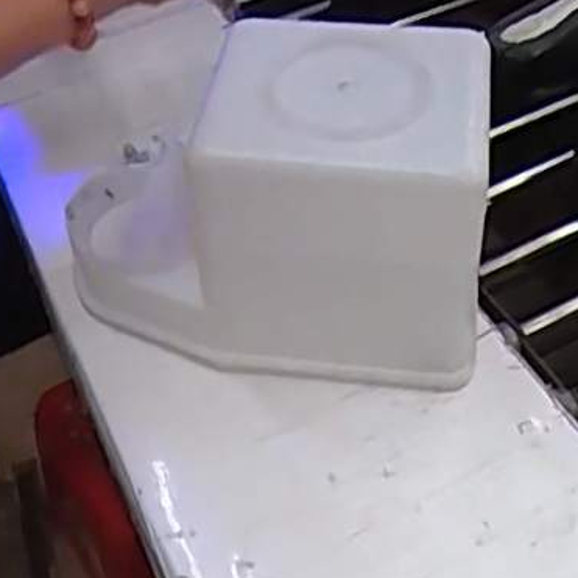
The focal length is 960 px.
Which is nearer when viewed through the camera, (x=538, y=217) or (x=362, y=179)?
(x=362, y=179)

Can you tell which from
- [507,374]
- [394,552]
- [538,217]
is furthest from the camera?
[538,217]

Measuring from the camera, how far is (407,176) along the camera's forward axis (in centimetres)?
44.2

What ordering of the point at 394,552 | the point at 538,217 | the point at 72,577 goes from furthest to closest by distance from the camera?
the point at 72,577, the point at 538,217, the point at 394,552

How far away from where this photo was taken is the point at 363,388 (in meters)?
0.56

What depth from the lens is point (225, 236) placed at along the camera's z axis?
502mm

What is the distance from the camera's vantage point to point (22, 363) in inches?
52.01

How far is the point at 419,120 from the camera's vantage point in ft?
1.54

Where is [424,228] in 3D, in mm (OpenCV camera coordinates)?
(66, -30, 462)

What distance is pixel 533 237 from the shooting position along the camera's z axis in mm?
684

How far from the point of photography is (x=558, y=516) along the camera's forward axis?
502 millimetres

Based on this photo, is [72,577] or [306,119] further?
[72,577]

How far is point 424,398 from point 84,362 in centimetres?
20.7

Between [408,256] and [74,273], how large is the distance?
0.771 feet

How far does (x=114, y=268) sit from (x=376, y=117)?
0.635ft

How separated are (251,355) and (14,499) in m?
0.92

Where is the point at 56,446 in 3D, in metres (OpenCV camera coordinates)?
(-0.291, 0.196, 1.226)

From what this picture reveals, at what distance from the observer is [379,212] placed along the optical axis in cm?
45.6

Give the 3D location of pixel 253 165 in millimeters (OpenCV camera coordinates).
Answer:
(-17, -59, 453)

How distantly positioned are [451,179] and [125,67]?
0.48 metres

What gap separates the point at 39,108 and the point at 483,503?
0.48 m

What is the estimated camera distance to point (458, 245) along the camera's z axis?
47.4 centimetres

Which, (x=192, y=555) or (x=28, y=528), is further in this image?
(x=28, y=528)
